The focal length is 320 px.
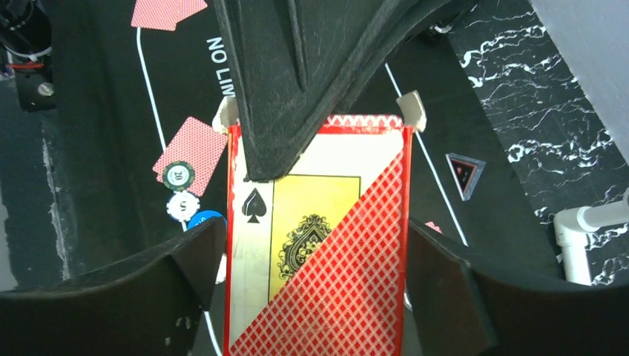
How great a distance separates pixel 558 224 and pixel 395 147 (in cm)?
46.3

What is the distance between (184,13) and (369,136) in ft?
1.597

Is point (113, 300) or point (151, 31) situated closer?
point (113, 300)

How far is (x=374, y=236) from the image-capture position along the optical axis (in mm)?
111

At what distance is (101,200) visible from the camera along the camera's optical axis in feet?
1.298

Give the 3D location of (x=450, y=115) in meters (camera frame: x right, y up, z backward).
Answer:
(0.206, 0.100, -0.487)

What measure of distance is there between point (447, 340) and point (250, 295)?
6.6 centimetres

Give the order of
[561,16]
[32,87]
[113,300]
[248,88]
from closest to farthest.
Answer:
[113,300]
[248,88]
[32,87]
[561,16]

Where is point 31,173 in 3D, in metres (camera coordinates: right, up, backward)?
(-0.351, 0.009, -0.393)

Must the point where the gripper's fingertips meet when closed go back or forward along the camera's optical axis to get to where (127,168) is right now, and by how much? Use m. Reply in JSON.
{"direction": "forward", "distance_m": 0.261}

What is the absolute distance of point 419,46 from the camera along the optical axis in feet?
1.688

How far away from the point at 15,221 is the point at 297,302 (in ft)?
1.435

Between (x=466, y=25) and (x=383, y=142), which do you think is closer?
(x=383, y=142)

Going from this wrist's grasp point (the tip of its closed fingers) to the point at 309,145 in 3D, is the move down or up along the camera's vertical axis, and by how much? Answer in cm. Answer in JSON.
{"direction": "up", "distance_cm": 3.2}

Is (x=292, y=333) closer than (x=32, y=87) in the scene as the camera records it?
Yes

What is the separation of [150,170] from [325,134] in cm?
36.9

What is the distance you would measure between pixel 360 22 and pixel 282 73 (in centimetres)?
2.9

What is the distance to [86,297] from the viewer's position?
0.197 feet

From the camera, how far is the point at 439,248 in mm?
101

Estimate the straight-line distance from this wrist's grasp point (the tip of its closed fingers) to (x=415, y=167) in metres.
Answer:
0.342

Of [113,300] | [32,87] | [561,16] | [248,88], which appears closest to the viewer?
[113,300]

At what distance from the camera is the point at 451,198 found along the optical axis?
17.74 inches

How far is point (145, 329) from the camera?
0.080 m

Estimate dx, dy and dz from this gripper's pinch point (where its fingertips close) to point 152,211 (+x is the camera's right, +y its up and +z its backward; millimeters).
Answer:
(-201, -19, -251)

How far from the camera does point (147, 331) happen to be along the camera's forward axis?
0.265 ft

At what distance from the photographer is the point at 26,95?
0.416 metres

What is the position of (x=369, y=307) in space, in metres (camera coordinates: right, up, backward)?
(0.018, -0.043, -0.110)
